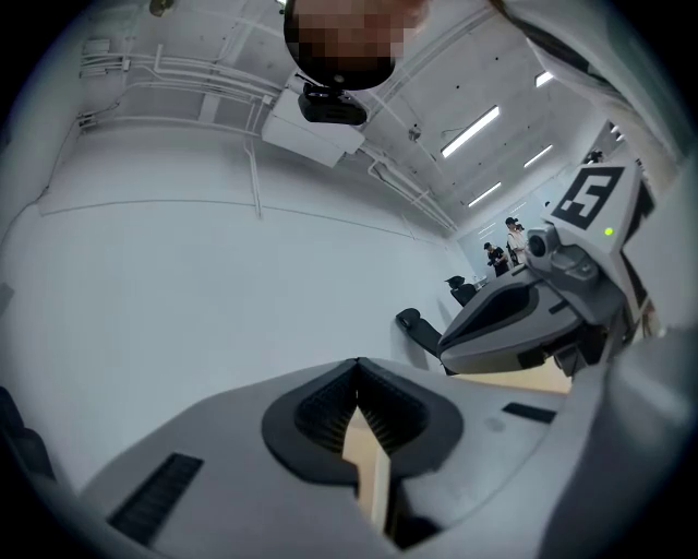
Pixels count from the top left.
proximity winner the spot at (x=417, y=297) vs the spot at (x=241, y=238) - the spot at (x=241, y=238)
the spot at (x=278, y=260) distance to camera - 103.1 cm
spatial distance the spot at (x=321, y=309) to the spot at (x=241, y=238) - 69.4 cm
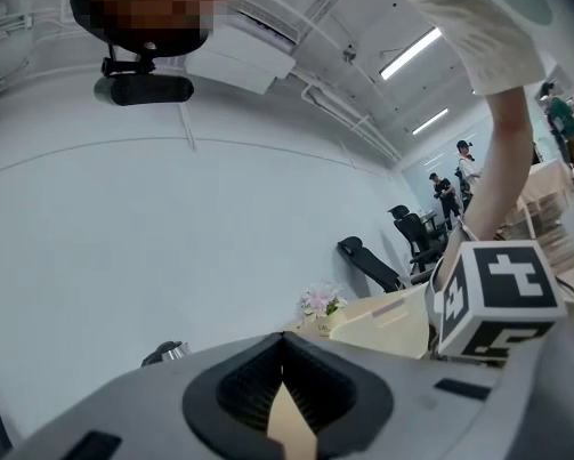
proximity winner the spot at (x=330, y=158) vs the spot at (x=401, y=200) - the spot at (x=330, y=158)
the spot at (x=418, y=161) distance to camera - 476.9 cm
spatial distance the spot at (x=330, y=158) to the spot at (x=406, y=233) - 153.0 cm
